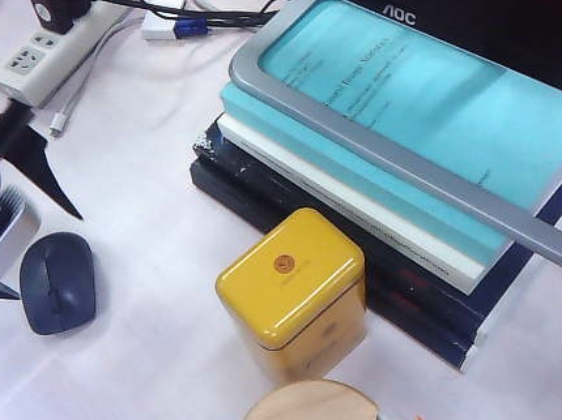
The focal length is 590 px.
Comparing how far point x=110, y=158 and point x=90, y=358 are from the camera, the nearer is point x=90, y=358.
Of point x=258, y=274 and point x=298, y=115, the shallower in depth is point x=258, y=274.
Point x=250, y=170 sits 0.51 meters from the camera.
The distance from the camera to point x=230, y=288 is 0.36 meters.
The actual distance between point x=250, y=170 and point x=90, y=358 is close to 0.21 meters.
